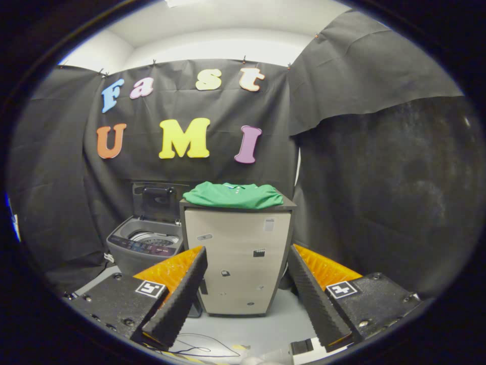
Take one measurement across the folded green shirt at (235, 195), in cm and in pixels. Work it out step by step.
Actual size ≈ 34.4 cm
Opposite edges: (184, 193), (283, 198)
Size in pixels = √((283 − 184)² + (198 − 193)²) = 99 px
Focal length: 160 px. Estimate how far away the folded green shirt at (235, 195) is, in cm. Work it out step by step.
Depth = focal length × actual size ÷ size in pixels = 160 × 34.4 ÷ 99 = 55.6 cm
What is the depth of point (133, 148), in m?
0.937
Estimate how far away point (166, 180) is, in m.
1.036
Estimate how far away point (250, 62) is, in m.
0.946
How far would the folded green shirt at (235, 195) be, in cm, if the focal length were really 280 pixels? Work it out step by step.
Depth = focal length × actual size ÷ size in pixels = 280 × 34.4 ÷ 99 = 97.3 cm
